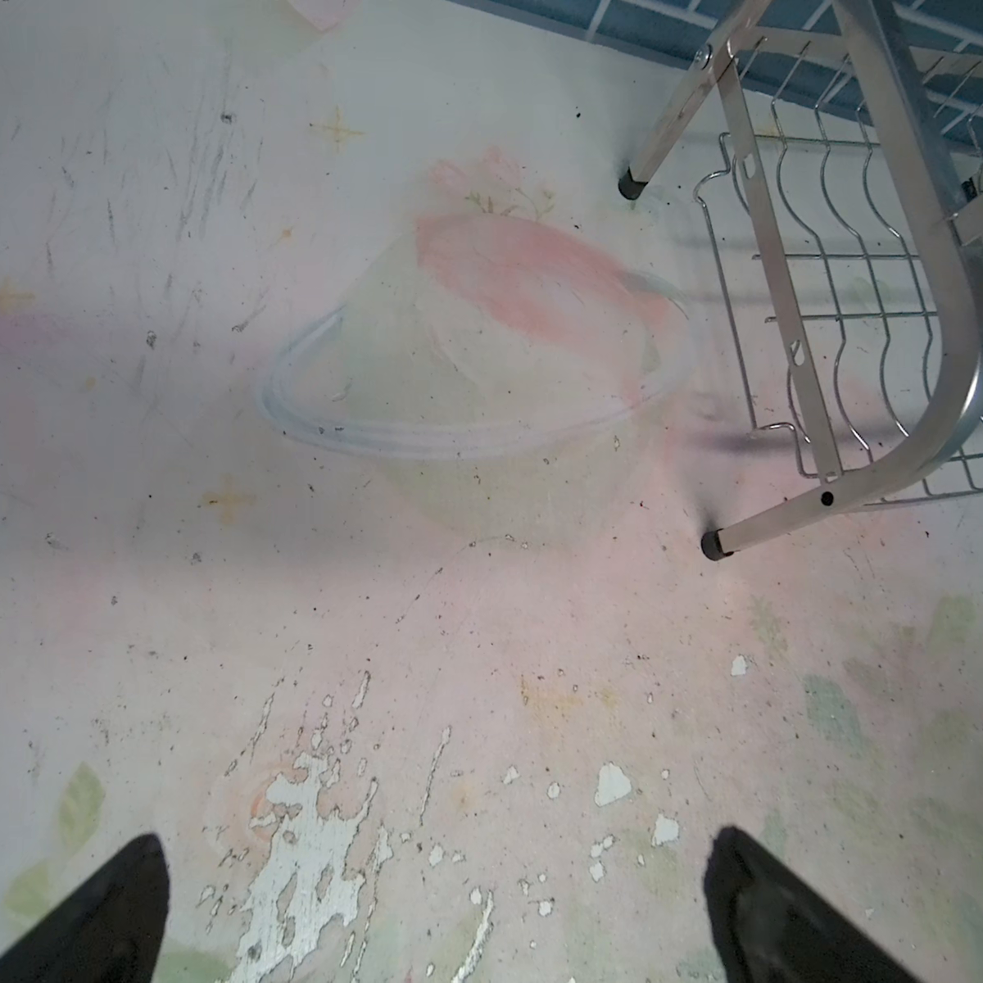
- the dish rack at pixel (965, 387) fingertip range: 8.9 inches.
